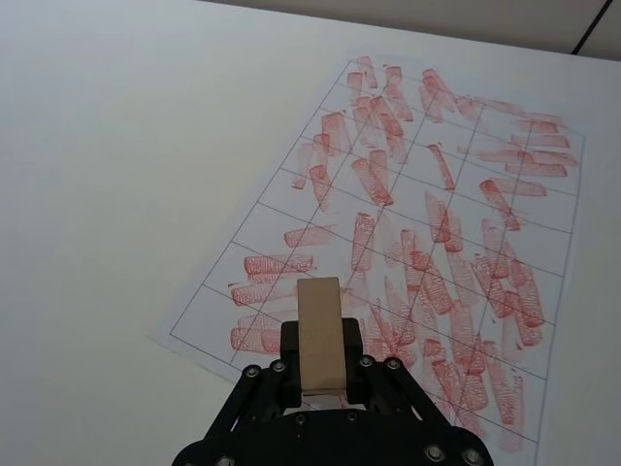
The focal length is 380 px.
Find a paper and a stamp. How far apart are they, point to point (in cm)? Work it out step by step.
Paper: pixel (446, 194), depth ≈ 25.4 cm
Stamp: pixel (320, 331), depth ≈ 14.5 cm
Offset in the image plane ≈ 10.8 cm
Depth offset = 25.4 - 14.5 = 10.9 cm
Distance = √(offset in the image plane² + depth offset²) = √(10.8² + 10.9²) = 15.3 cm
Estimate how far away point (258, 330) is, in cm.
20.7
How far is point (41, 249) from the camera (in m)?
0.229
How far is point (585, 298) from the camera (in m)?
0.220
